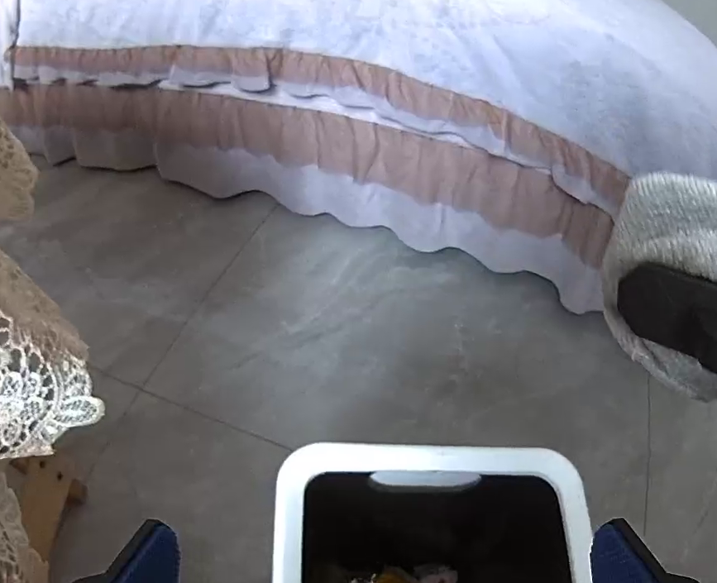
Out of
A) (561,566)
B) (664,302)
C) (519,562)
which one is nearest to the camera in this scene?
(664,302)

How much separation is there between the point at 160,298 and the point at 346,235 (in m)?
0.337

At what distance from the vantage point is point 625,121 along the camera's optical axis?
0.571 metres

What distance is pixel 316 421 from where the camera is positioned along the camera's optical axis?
65.1cm

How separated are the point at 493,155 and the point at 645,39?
0.287 metres

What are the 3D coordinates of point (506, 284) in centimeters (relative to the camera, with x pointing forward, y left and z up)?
(86.1, -25.5, 1.8)

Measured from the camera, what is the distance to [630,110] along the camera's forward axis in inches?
22.09

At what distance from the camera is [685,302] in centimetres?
8.9

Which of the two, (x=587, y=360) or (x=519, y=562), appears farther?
(x=587, y=360)

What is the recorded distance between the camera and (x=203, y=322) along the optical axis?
0.749m

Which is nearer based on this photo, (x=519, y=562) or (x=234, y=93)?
(x=519, y=562)

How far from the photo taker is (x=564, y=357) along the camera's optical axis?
76.4 cm

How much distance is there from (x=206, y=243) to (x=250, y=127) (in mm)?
214

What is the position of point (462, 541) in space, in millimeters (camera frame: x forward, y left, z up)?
(440, -101, -238)

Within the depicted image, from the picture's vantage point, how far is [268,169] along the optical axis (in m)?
0.872

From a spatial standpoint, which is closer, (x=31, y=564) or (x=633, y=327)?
(x=633, y=327)

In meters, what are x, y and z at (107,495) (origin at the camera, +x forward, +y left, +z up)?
(0.546, 0.319, -0.241)

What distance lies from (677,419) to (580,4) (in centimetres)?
66.0

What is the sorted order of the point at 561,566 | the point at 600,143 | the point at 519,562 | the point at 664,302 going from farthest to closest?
the point at 600,143 → the point at 519,562 → the point at 561,566 → the point at 664,302

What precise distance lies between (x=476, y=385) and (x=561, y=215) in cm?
28.5

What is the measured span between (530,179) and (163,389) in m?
0.595

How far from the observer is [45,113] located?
92.3cm

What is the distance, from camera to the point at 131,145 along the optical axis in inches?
36.56
